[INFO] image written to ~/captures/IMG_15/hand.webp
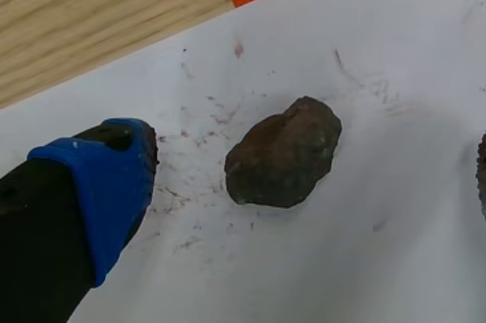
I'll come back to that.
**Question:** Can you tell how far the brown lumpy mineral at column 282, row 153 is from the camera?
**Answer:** 11cm

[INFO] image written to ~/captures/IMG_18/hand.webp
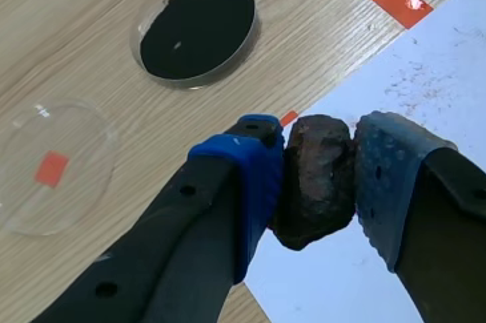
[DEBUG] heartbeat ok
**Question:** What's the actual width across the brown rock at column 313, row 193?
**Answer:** 2cm

